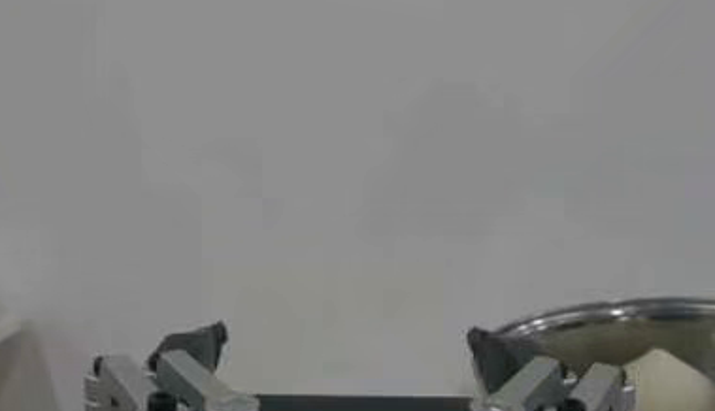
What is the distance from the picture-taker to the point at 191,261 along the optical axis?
721 millimetres

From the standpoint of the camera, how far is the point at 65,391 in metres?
0.741

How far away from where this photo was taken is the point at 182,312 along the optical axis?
72.8cm

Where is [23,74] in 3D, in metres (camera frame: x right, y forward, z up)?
(-0.389, 0.696, 0.152)

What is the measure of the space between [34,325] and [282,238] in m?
0.320

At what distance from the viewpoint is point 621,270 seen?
0.721 meters

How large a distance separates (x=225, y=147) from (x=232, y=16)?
149 millimetres

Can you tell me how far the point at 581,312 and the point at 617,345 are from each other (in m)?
0.040

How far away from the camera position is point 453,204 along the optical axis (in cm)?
71.3

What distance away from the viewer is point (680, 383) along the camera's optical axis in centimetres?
46.5

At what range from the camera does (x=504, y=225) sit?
2.348 ft

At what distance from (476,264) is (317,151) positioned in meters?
0.223

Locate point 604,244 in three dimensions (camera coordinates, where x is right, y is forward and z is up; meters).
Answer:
(0.279, 0.718, -0.043)

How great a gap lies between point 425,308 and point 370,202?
13.8 centimetres

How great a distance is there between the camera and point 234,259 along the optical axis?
72.0 centimetres

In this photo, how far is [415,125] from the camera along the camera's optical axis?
702mm

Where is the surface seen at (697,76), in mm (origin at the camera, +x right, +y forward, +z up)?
(375, 697, 143)

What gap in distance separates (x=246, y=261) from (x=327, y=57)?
0.251m
